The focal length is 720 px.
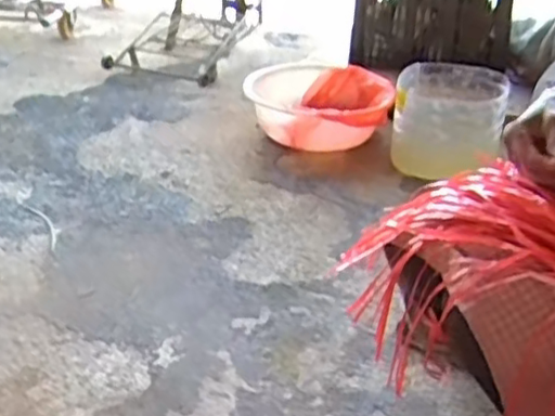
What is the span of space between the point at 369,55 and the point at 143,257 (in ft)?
3.579

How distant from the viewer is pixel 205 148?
5.435ft

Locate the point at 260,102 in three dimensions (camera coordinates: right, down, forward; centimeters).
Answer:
(-4.0, -24.9, 169.7)

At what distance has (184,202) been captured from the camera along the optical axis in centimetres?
145.6

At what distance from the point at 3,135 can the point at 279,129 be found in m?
0.653

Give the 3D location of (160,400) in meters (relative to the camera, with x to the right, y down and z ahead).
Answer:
(-0.161, 0.265, 0.995)

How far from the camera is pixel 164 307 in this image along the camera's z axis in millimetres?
1177

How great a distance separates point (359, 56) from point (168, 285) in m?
1.131

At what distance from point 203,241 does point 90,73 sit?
0.948 meters

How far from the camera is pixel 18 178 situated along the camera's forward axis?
1.520 m

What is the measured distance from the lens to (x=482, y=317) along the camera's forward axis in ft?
2.090

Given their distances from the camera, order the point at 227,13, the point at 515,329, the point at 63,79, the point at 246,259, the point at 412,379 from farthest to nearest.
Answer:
the point at 227,13
the point at 63,79
the point at 246,259
the point at 412,379
the point at 515,329

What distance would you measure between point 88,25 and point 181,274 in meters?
1.578

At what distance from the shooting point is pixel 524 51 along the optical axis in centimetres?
228.9

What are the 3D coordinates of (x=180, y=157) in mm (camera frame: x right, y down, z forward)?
(-219, -114, 1630)

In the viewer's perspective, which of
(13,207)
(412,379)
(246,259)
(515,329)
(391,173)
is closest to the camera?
(515,329)

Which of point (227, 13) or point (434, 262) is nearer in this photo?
point (434, 262)

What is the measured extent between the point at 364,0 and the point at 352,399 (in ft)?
4.336

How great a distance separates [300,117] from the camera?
5.263ft

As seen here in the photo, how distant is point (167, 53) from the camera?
84.72 inches

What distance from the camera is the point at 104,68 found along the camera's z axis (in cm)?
205.8

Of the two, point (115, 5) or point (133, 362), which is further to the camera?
point (115, 5)

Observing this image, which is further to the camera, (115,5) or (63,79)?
(115,5)
